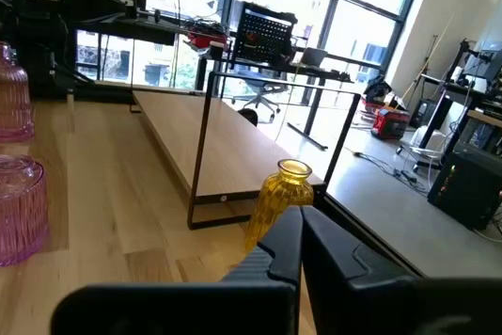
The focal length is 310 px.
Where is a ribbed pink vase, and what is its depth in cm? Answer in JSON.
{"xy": [7, 187], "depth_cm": 23.6}
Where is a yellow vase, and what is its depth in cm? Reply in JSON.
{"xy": [288, 190], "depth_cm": 30.6}
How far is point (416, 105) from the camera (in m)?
5.216
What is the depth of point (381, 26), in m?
4.634
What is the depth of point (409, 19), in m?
4.636
